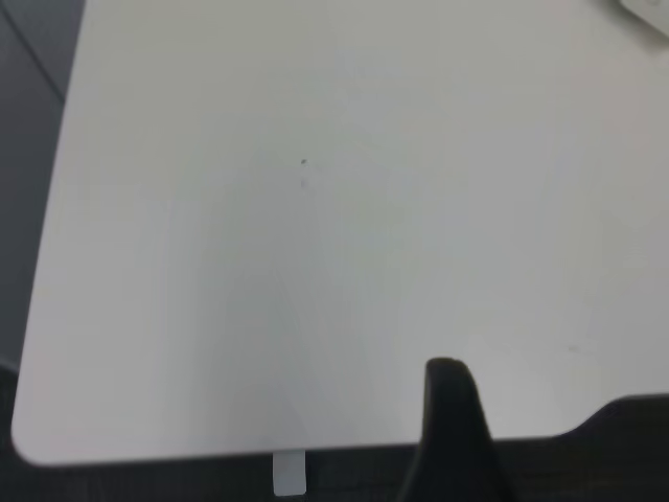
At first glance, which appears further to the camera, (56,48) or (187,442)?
(56,48)

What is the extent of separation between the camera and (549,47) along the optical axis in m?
0.598

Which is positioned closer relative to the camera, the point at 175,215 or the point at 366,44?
the point at 175,215

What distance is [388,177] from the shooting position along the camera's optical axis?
551mm

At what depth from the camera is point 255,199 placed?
0.548 meters

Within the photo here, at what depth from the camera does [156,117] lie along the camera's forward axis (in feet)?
1.924

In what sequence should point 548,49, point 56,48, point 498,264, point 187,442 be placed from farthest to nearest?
point 56,48, point 548,49, point 498,264, point 187,442

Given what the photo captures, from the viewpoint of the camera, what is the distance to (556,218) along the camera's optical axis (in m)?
0.528

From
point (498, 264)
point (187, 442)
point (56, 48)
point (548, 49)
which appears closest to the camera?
point (187, 442)

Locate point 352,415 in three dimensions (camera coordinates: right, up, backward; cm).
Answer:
(0.8, -11.5, -47.0)

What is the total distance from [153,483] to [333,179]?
0.978 meters

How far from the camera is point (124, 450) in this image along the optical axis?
467mm

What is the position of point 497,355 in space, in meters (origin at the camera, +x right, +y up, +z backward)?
(0.117, -0.073, -0.485)

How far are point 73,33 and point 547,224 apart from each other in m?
0.935

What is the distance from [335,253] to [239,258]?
0.078m

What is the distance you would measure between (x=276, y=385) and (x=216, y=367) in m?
0.048

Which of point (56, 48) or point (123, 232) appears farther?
point (56, 48)

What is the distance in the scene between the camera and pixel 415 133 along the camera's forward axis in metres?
0.567

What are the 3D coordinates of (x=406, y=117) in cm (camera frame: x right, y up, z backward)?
(5.8, 12.7, -57.5)

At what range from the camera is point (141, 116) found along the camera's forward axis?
23.15 inches

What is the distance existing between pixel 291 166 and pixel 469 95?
0.175 m

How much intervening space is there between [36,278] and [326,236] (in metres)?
0.238

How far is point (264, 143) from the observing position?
0.570 m
